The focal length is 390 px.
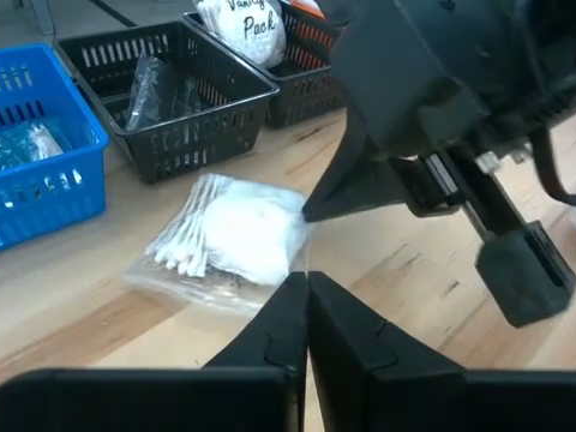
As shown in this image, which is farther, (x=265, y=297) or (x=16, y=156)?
(x=16, y=156)

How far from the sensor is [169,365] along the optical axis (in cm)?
18.1

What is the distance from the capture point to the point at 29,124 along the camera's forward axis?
0.951 ft

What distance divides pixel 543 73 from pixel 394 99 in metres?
0.052

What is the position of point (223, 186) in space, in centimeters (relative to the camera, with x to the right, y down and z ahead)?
(-4.2, -1.9, 25.3)

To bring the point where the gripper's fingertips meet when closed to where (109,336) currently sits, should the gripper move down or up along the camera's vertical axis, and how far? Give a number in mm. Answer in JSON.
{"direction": "down", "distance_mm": 40}

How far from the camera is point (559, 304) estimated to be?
0.140 metres

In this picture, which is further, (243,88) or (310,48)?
(310,48)

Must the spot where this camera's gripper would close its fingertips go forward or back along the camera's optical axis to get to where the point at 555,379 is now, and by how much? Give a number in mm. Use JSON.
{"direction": "back", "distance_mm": 75}

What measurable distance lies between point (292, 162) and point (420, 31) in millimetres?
193

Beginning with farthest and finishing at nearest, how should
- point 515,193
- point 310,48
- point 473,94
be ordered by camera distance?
point 310,48
point 515,193
point 473,94

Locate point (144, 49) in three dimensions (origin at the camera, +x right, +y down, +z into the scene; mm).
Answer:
(-127, -147, 339)

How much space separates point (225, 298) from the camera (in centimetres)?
21.0

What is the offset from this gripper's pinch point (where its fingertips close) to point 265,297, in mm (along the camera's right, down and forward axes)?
(-19, 24, 103)

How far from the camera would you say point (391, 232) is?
25.5 centimetres

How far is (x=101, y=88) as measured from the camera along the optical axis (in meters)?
0.331

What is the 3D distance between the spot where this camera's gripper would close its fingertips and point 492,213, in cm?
9.8

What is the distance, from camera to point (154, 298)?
20.6 centimetres

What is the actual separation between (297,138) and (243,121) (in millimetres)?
66

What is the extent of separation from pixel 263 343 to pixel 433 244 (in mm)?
209

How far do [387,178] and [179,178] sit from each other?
15.6 centimetres

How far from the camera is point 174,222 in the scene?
0.802 ft

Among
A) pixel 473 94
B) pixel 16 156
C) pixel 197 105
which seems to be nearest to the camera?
pixel 473 94

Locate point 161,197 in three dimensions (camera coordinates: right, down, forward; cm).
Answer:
(-8.7, -1.3, 26.3)

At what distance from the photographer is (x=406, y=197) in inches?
6.99

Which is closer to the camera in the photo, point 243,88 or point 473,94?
point 473,94

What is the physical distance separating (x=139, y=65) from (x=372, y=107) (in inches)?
10.53
